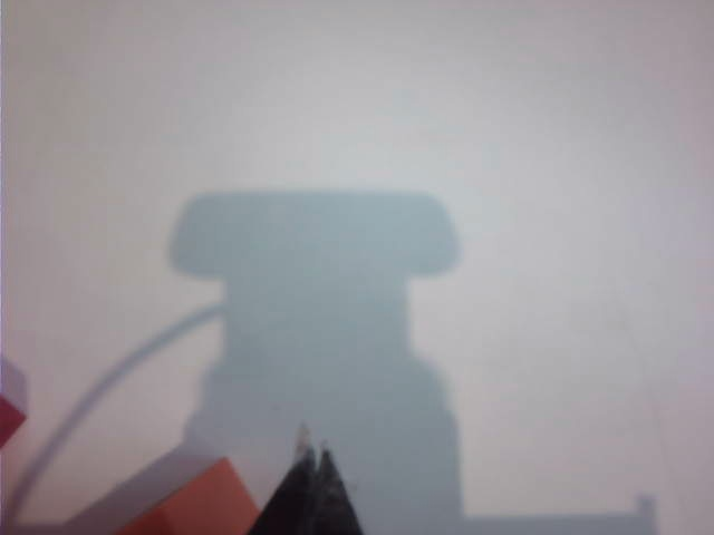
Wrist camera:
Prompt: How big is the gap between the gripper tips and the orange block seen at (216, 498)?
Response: About 5.1 cm.

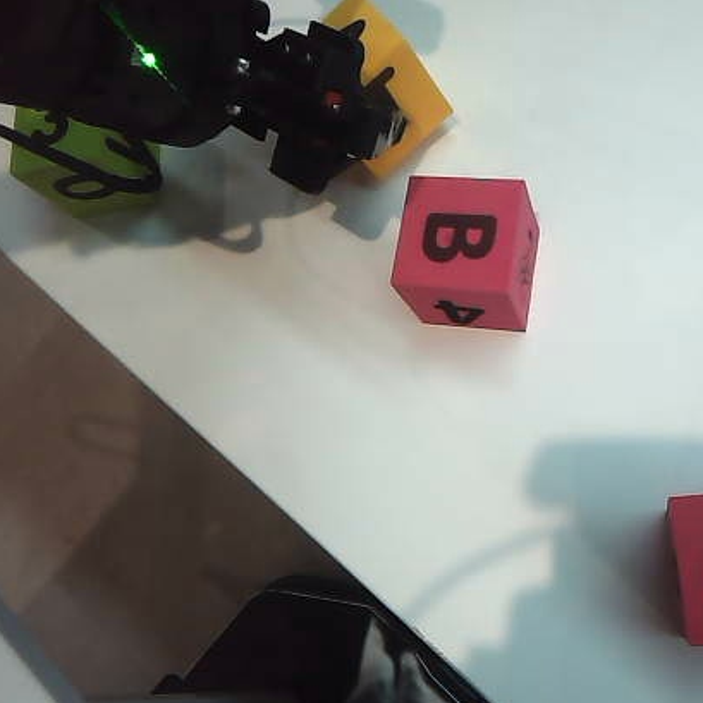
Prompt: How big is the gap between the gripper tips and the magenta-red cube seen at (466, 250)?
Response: About 24.3 cm.

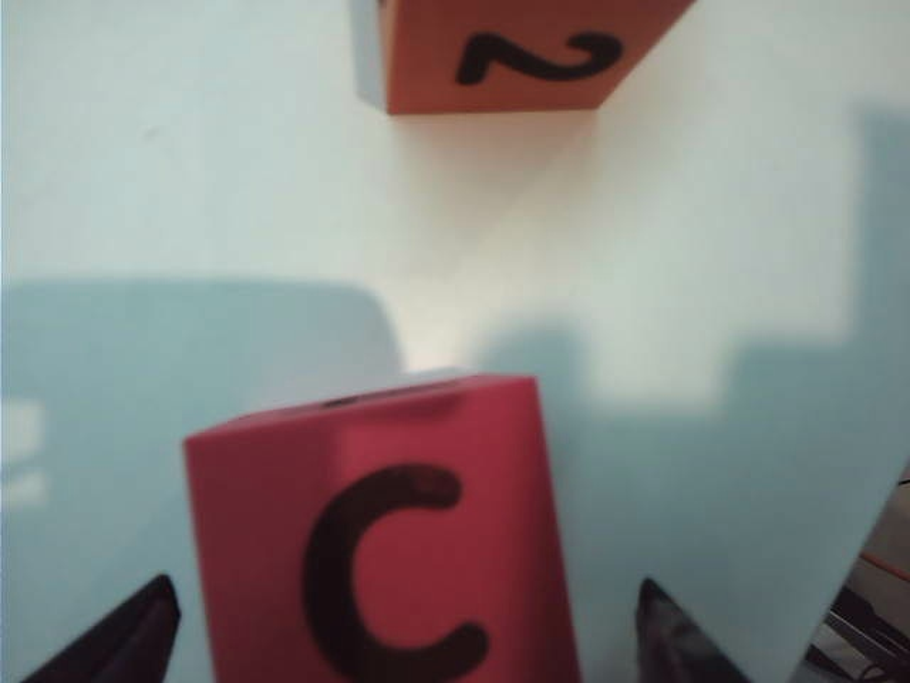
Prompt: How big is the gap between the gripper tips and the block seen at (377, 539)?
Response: About 1.1 cm.

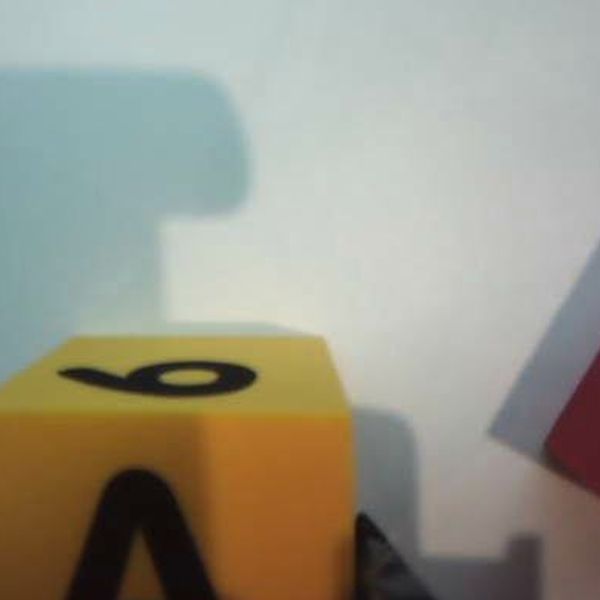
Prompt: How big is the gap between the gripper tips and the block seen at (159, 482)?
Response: About 1.2 cm.

